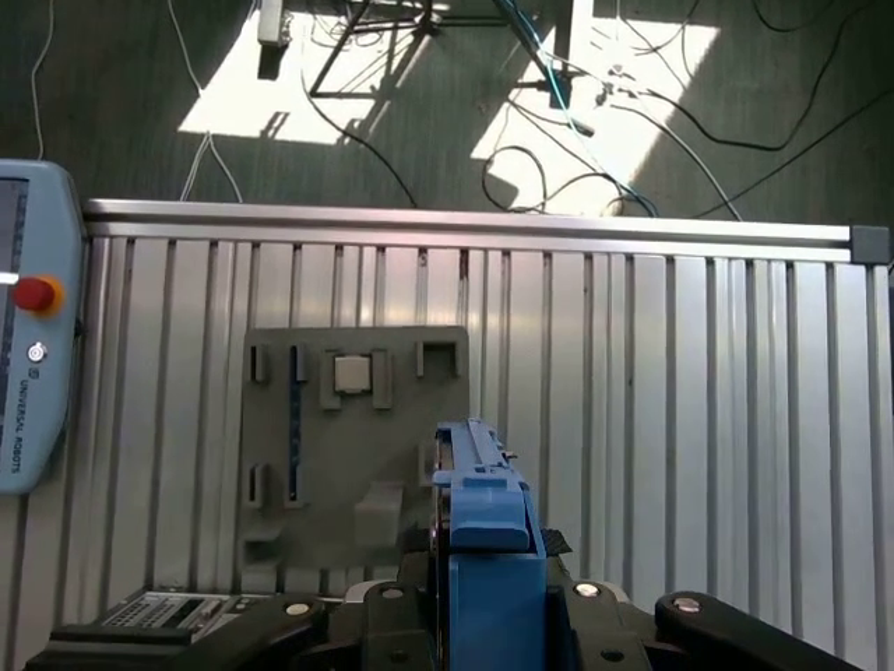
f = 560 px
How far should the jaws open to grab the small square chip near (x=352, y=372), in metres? 0.031 m
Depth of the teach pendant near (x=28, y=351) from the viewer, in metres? 0.479 m
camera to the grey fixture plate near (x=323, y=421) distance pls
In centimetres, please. 50.7 cm
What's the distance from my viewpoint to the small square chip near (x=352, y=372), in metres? 0.503 m
